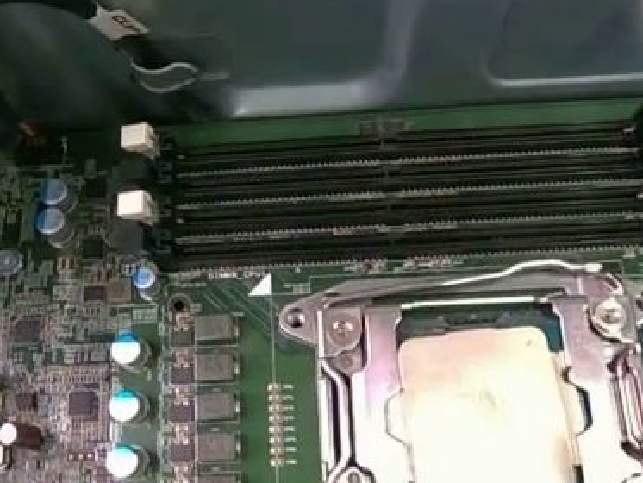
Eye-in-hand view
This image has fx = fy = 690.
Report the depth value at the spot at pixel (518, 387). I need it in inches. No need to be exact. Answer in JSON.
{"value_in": 7}
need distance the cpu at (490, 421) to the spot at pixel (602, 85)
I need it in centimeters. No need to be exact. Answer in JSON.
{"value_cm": 10}
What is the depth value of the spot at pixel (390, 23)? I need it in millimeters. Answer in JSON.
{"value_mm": 177}
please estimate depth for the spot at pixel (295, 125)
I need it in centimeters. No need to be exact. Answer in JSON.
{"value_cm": 21}
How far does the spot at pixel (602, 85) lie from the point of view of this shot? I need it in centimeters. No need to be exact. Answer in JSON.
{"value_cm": 20}
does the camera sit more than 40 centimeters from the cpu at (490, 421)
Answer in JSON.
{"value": false}
